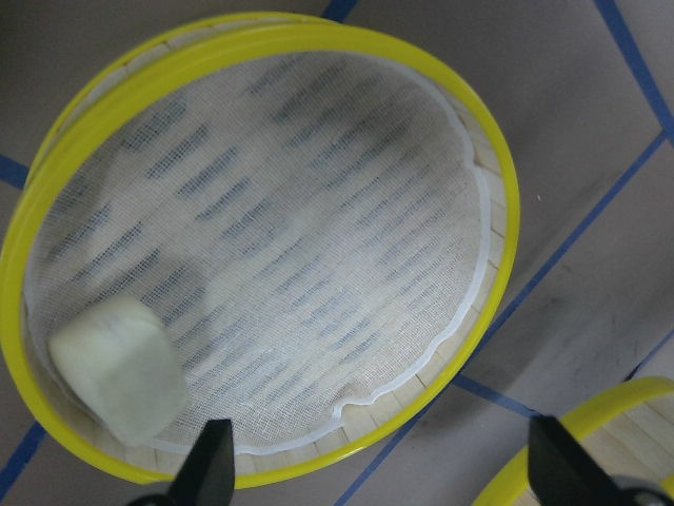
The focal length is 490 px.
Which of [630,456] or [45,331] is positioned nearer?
[45,331]

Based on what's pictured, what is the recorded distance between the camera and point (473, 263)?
26.3cm

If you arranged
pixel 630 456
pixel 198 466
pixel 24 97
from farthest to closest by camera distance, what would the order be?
pixel 630 456, pixel 24 97, pixel 198 466

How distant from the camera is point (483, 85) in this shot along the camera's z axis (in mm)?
263

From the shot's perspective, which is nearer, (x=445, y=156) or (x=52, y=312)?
(x=52, y=312)

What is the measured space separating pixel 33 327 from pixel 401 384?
0.617ft

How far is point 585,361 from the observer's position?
1.479 ft

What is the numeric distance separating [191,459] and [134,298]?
0.093 meters

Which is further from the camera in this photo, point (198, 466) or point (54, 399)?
point (54, 399)

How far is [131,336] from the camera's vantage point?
0.180 metres

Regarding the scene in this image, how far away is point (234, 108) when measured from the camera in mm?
192

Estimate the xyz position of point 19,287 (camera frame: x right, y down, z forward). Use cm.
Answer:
(-10.1, 1.1, 15.2)

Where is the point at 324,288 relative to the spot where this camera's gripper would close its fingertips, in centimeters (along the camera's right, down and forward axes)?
(-2.1, -4.0, 9.3)

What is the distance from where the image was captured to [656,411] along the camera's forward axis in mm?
293

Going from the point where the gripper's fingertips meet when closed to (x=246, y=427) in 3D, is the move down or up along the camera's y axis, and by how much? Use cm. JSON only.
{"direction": "down", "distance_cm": 3.5}

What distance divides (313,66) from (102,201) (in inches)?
3.82

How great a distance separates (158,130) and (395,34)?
0.390ft

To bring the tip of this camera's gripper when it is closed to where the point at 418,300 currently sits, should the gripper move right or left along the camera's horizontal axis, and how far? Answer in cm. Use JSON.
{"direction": "right", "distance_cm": 3.2}

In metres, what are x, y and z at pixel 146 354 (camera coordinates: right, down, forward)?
(-0.073, 0.039, 0.183)

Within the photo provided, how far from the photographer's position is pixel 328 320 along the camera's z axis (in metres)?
0.263

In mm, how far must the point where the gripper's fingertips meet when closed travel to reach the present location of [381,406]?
126

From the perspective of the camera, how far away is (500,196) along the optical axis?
23.4 cm

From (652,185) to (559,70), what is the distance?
0.147 meters

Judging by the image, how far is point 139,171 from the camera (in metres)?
0.188

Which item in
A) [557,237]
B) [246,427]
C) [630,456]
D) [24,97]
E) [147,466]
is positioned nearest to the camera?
[24,97]

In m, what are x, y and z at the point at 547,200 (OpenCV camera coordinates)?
(0.138, -0.034, 0.326)

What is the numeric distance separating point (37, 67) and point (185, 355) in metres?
0.136
